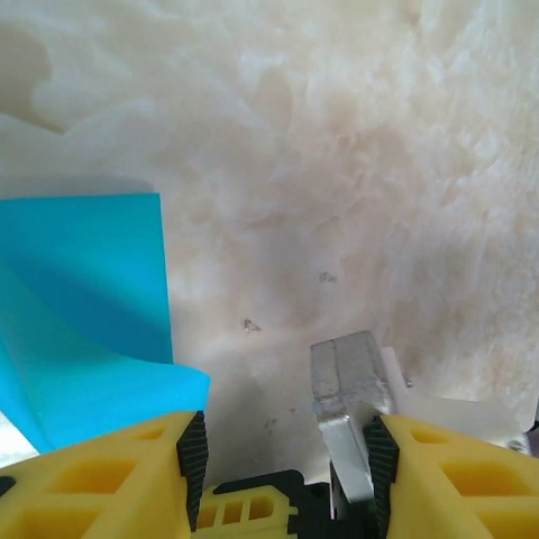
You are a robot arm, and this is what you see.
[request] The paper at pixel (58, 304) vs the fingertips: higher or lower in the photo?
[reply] higher
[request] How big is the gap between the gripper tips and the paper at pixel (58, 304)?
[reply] 8.8 cm
